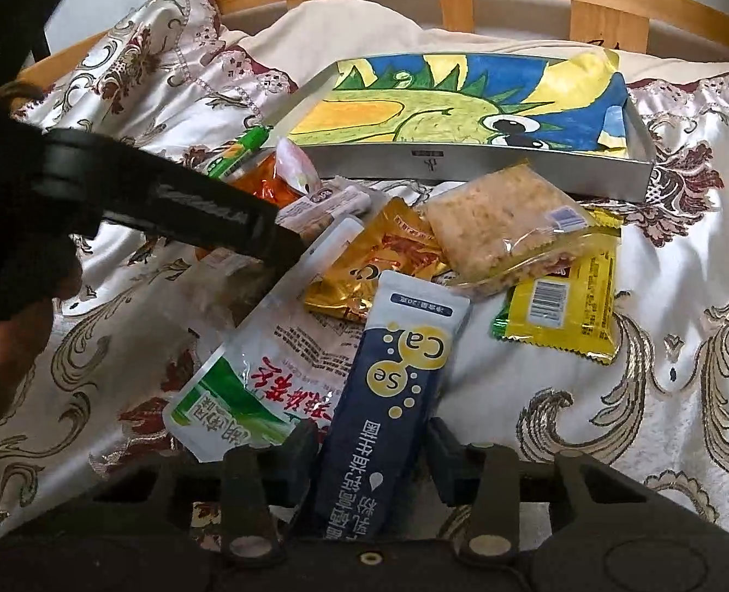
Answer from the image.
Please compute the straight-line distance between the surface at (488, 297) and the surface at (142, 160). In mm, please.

164

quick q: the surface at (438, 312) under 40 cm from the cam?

yes

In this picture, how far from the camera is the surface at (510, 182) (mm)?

232

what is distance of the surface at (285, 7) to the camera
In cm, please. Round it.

57

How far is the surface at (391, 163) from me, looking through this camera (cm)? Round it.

31

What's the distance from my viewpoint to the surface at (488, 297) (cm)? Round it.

20

